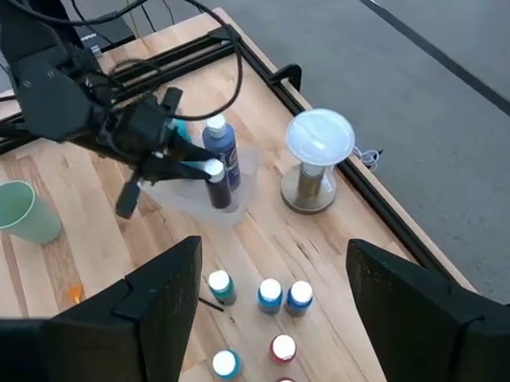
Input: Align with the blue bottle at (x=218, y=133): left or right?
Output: left
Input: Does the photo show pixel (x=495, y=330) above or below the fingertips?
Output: below
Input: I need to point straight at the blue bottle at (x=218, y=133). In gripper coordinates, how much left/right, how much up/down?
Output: 50 mm to the left, 40 mm down
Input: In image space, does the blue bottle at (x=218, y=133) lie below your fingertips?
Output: no
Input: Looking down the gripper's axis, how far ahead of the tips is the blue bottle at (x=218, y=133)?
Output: 406 mm
